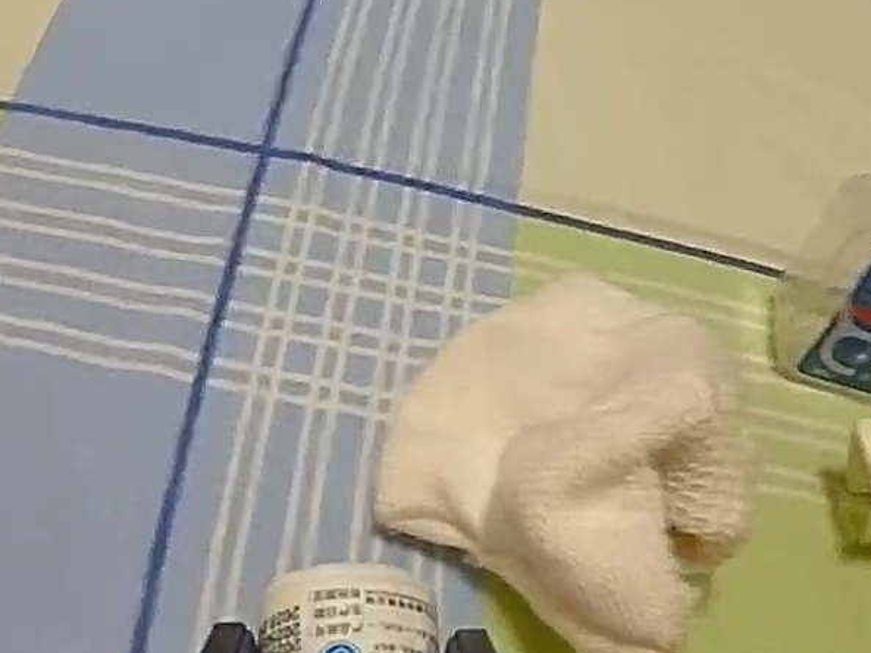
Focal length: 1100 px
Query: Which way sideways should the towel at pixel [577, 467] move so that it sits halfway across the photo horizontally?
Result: left
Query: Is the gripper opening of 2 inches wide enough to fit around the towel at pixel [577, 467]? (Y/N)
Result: N
